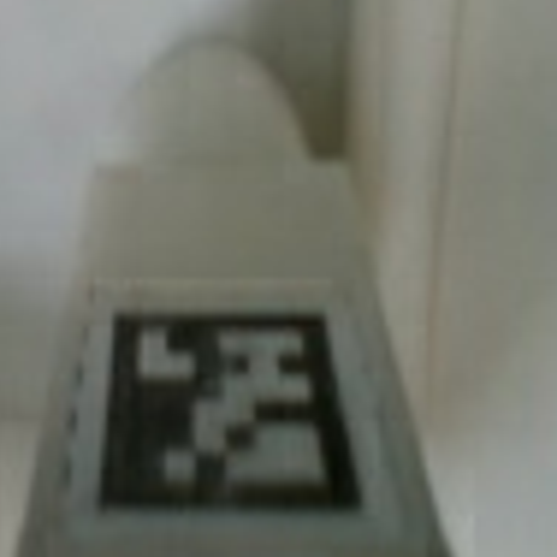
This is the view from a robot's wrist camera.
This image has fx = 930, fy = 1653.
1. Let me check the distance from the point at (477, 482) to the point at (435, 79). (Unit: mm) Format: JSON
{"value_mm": 31}
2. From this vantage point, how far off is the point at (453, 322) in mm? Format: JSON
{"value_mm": 117}
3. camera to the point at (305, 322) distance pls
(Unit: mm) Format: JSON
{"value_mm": 85}
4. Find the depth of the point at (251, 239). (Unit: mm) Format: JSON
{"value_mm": 94}
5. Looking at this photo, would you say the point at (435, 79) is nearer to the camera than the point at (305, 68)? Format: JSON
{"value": true}
